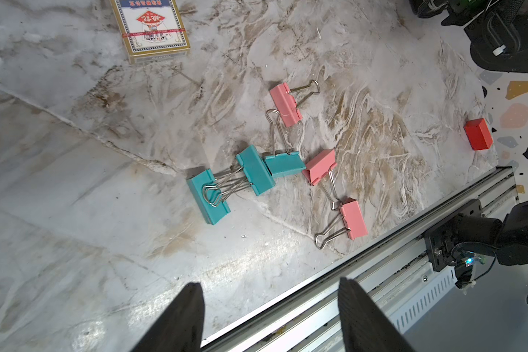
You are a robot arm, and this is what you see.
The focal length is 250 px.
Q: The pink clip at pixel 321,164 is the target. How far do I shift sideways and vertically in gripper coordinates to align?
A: Right 0.066 m; down 0.072 m.
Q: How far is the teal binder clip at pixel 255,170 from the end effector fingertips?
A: 0.186 m.
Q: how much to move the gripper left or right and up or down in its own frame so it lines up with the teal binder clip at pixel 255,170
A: Left 0.018 m; down 0.053 m.
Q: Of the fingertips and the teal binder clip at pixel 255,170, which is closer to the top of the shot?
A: The teal binder clip at pixel 255,170.
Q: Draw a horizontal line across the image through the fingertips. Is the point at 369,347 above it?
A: No.
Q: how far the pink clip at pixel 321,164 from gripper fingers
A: 0.245 m.
